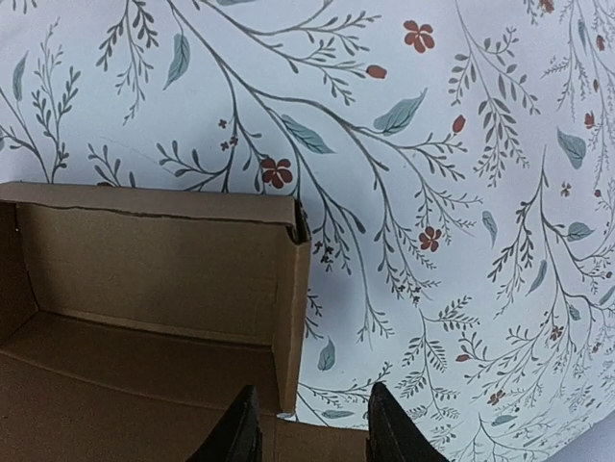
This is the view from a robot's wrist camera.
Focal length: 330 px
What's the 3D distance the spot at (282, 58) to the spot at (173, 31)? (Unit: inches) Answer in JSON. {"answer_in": 2.1}
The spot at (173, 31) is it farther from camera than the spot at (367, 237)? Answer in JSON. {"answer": false}
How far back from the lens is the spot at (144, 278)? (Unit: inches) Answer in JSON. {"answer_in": 6.5}
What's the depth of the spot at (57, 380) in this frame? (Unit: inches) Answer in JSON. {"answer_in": 4.8}
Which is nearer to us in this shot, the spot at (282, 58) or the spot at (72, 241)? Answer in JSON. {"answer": "spot at (282, 58)"}
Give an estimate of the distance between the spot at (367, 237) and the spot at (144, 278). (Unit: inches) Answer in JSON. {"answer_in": 4.9}
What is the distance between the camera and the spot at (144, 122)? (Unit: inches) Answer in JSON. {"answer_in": 5.5}
